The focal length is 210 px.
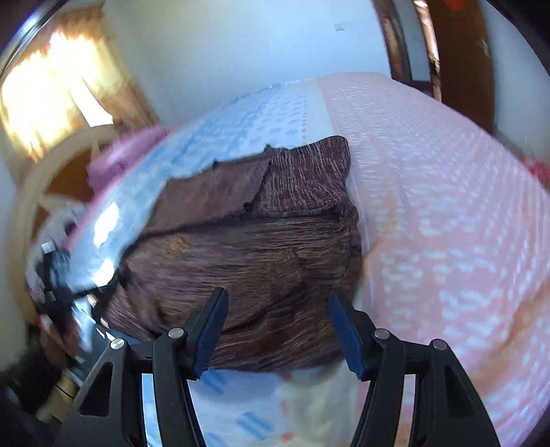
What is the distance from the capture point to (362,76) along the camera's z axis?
2.579 feet

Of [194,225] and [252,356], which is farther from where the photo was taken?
[194,225]

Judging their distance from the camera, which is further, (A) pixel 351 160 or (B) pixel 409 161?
(A) pixel 351 160

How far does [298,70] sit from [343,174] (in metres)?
2.09

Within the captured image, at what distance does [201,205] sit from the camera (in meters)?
0.34

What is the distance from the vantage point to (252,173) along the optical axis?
1.144ft

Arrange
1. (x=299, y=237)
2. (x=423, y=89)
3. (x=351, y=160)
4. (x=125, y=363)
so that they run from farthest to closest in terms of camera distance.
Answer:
(x=423, y=89)
(x=351, y=160)
(x=299, y=237)
(x=125, y=363)

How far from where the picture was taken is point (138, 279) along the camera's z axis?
0.27 metres

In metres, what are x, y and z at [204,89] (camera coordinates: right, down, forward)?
(-0.809, -1.626, 1.835)

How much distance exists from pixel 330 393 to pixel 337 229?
0.16 m

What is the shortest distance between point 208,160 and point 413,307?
1.695 feet

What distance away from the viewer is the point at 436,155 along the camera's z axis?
0.24 m

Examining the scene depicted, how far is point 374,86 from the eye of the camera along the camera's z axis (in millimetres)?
597

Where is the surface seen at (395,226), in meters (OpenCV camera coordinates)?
(0.121, -0.009, 0.193)

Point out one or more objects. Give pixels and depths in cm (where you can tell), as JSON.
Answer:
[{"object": "wooden headboard", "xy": [45, 179]}, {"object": "pink cloth", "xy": [120, 158], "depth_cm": 94.5}, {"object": "sweater", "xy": [258, 241], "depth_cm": 24.1}, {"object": "sunlit curtain", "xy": [52, 86]}, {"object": "pink patterned cover", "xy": [447, 206], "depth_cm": 18.1}]

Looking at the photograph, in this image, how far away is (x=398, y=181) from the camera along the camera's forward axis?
230mm

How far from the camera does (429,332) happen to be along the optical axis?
4.81 inches

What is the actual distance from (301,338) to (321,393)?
4.9 cm
